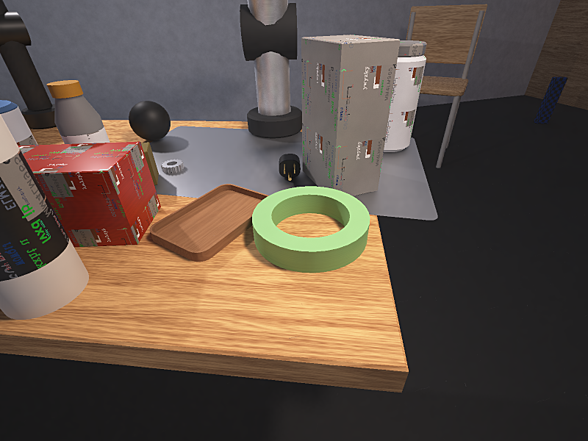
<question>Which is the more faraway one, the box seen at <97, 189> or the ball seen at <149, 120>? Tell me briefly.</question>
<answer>It's the ball.</answer>
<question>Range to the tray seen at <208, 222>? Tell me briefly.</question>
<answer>Estimated at 0.326 metres.</answer>
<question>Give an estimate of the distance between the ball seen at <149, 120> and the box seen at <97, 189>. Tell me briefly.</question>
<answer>About 0.287 metres, straight-line.</answer>
